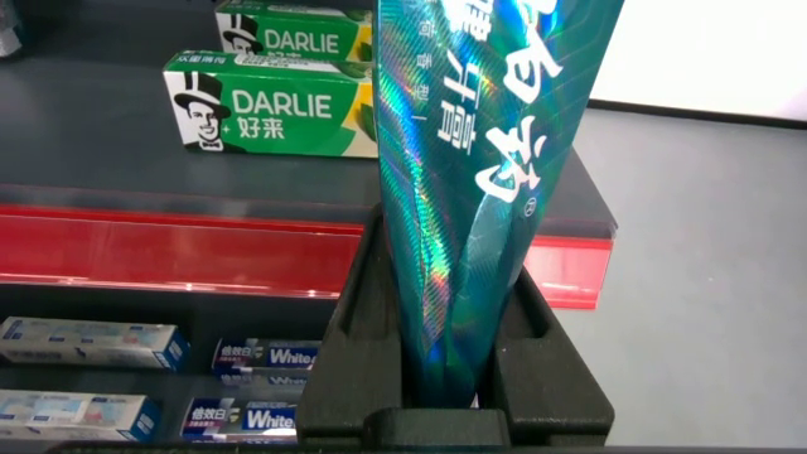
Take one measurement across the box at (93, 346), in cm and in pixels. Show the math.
Real size ≈ 5.9 cm
Opposite edges: (93, 365), (95, 322)
Size in pixels = √((95 − 93)² + (365 − 322)²) = 43 px
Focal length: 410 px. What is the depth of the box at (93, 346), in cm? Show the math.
Depth = focal length × real size / size in pixels = 410 × 5.9 / 43 = 56.3 cm
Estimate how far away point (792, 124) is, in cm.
225.1
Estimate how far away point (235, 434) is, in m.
0.49
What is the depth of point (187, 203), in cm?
21.6
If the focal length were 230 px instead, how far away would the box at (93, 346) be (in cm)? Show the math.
Depth = focal length × real size / size in pixels = 230 × 5.9 / 43 = 31.6 cm
